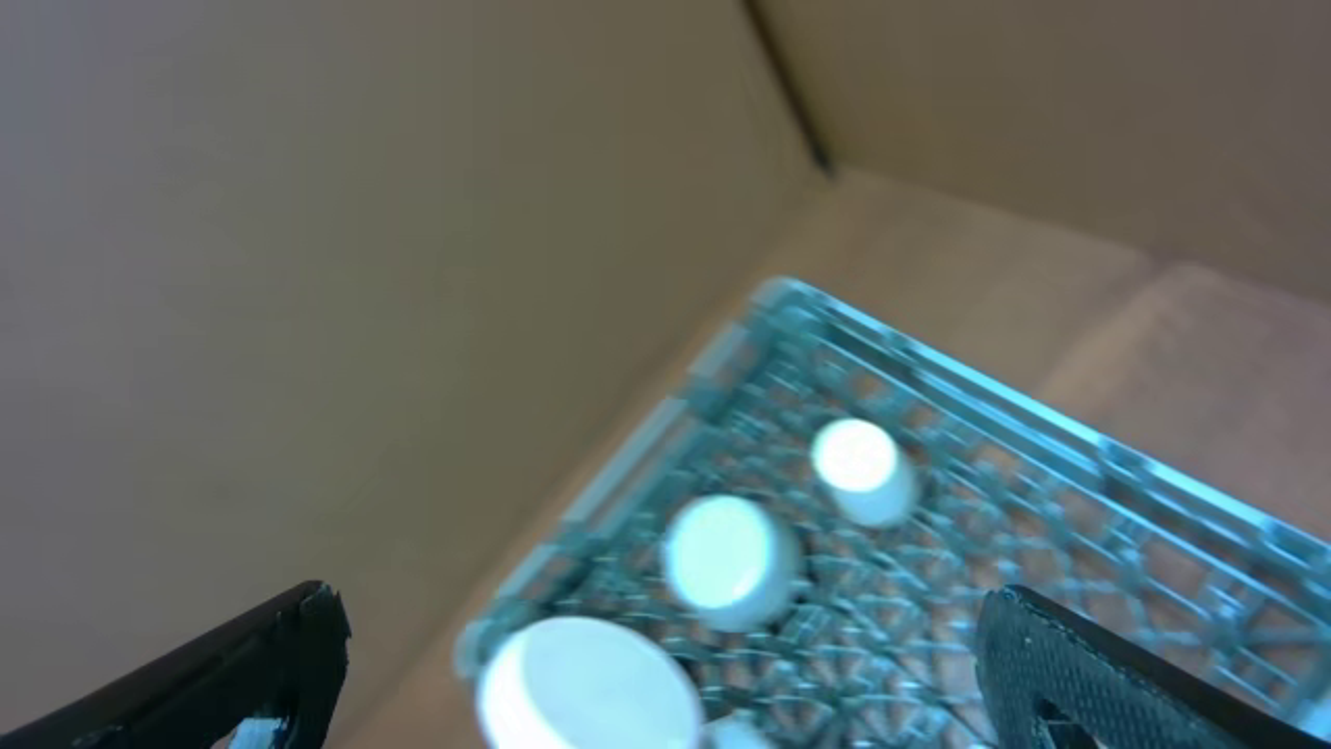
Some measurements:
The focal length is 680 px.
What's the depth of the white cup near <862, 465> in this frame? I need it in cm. Depth: 52.1 centimeters.
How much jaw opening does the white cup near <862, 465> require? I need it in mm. I'd put it at 61 millimeters.
